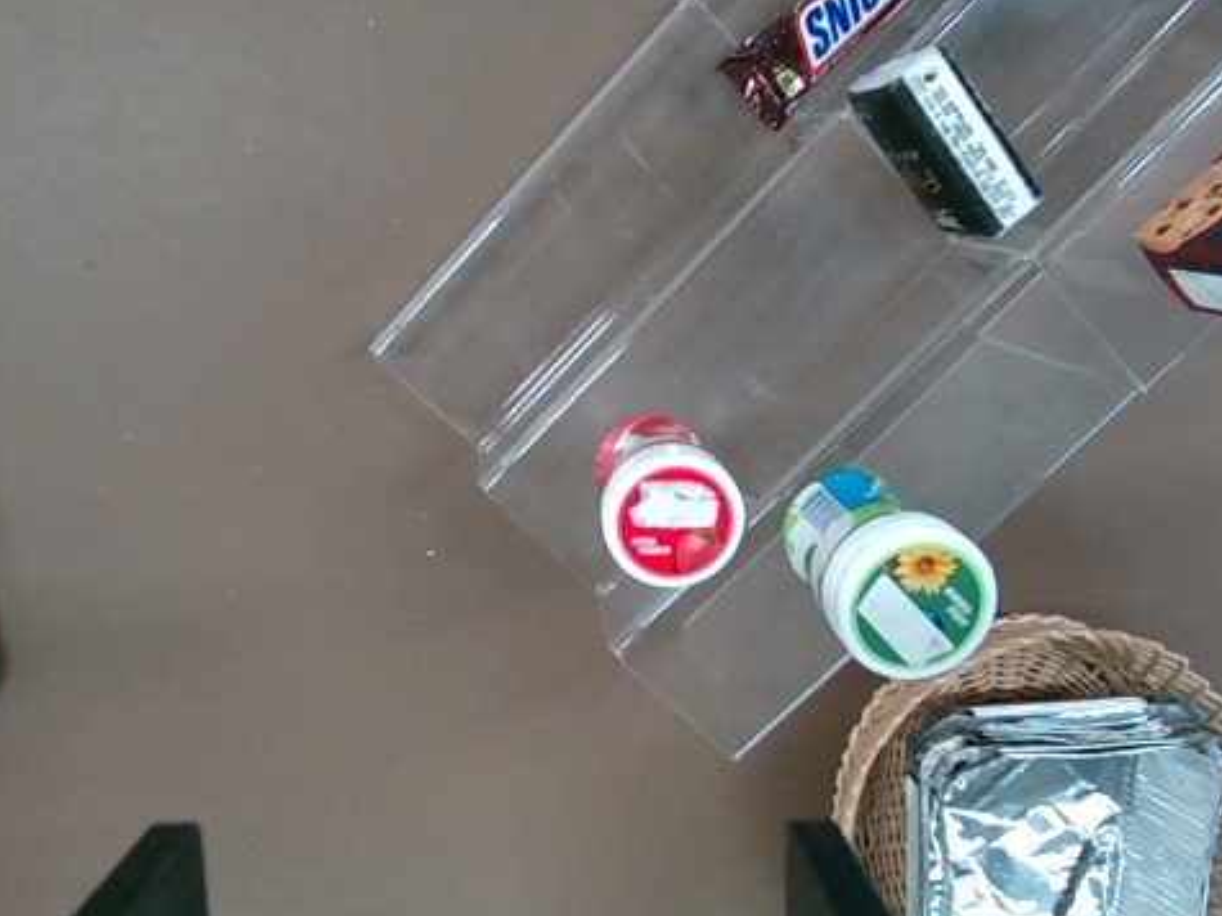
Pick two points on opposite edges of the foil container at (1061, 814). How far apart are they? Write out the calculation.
True span ~ 16.8 cm
Opposite edges: (911, 861), (1210, 861)
Span in pixels = 1210 - 911 = 299 px
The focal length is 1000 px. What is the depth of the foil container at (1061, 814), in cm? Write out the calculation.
Distance = focal length * true span / span in pixels = 1000 * 16.8 / 299 = 56.2 cm
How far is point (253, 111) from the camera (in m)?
0.49
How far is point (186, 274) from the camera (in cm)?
51.5
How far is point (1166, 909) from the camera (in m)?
0.56
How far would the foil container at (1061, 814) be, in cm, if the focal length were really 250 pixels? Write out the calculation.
Distance = focal length * true span / span in pixels = 250 * 16.8 / 299 = 14.0 cm
